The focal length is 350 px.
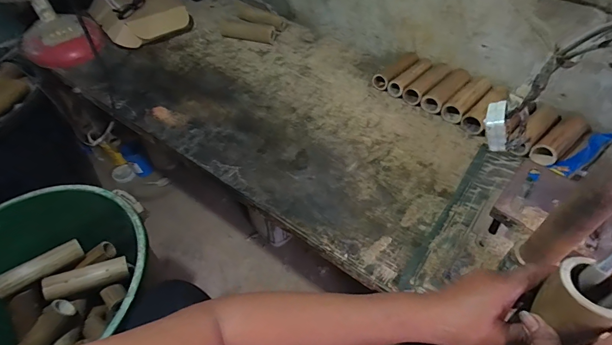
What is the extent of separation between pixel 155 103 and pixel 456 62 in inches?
34.01

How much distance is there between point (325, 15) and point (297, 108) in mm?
416

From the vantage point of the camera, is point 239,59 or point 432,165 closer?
point 432,165

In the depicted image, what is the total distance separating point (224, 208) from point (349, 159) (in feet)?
2.38

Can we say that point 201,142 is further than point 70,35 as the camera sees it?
No

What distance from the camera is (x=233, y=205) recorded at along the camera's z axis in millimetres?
1393

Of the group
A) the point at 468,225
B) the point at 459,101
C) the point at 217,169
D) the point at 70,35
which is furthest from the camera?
the point at 70,35

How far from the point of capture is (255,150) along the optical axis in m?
0.84

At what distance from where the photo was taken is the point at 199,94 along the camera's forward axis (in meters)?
0.98

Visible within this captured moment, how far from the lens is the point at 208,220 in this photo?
4.471ft

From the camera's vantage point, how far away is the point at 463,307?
13.81 inches

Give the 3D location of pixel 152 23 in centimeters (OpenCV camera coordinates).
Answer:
(-48.8, -47.2, 111.5)

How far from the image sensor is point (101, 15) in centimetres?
113.5

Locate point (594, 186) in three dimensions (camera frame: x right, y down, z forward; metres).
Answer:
(0.318, 0.015, 0.384)

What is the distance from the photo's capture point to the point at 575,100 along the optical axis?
86.7cm

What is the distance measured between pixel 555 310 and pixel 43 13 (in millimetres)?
1468

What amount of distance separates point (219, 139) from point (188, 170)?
645 mm

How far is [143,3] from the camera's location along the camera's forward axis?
1.13 metres

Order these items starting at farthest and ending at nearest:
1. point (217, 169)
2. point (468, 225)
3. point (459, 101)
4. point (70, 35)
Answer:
point (70, 35)
point (459, 101)
point (217, 169)
point (468, 225)

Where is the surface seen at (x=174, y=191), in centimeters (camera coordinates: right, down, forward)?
(-54.4, 8.0, 144.2)

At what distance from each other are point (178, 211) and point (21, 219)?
62.0cm

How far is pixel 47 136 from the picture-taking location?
42.20 inches

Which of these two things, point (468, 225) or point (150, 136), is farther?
point (150, 136)
